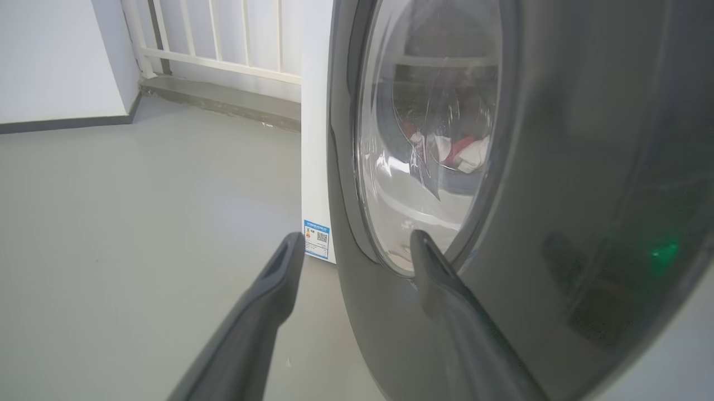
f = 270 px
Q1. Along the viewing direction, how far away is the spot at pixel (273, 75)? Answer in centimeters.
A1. 130.9 cm

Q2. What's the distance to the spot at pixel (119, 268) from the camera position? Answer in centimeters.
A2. 64.3 cm

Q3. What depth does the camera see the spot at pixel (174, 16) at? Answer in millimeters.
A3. 1239 mm

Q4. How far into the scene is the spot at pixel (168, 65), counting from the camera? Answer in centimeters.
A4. 145.0 cm

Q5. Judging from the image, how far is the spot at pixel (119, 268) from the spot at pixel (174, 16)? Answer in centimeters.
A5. 127.2 cm

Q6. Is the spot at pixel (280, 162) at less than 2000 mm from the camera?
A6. yes

